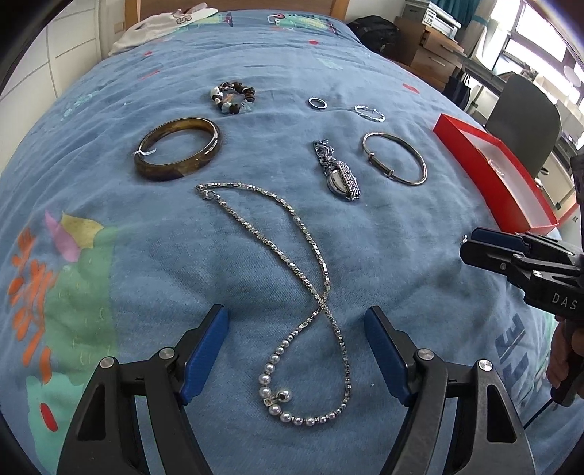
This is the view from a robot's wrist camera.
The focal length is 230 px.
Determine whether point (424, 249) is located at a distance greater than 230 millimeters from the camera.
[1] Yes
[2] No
[2] No
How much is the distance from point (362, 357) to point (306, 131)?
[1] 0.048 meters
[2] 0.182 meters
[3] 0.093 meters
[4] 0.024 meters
[2] 0.182 meters
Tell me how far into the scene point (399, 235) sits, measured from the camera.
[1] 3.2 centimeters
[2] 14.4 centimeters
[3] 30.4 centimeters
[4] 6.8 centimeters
[2] 14.4 centimeters
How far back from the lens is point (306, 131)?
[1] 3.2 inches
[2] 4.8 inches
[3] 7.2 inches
[3] 7.2 inches
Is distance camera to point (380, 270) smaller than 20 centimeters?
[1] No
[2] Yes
[2] Yes
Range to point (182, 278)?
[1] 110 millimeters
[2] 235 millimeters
[1] 110 millimeters
